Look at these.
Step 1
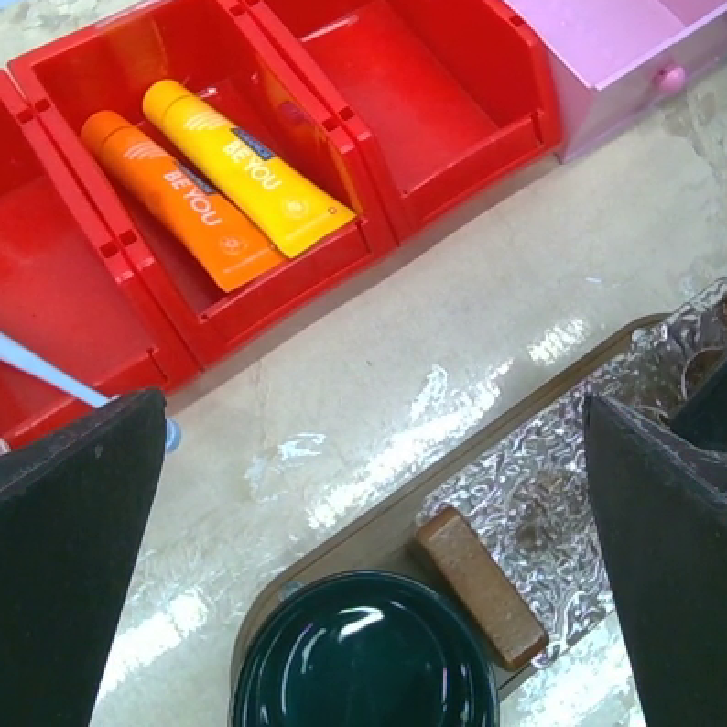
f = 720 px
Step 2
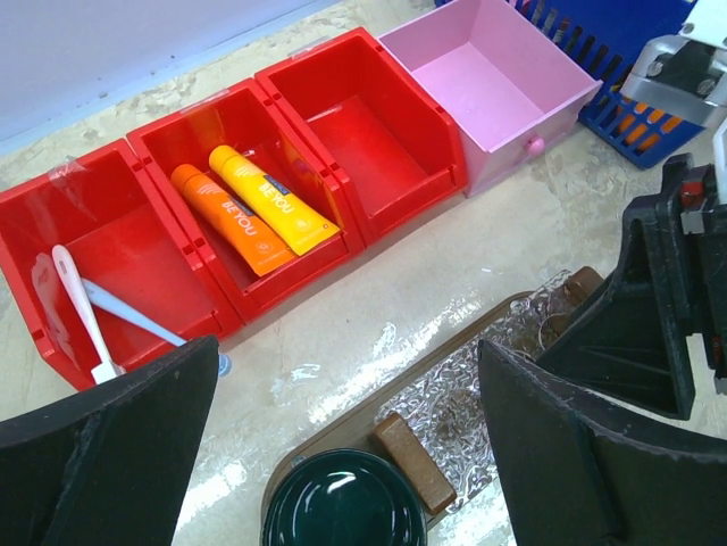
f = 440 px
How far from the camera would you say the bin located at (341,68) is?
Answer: 44.1 cm
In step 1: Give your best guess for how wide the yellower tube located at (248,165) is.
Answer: 3.4 cm
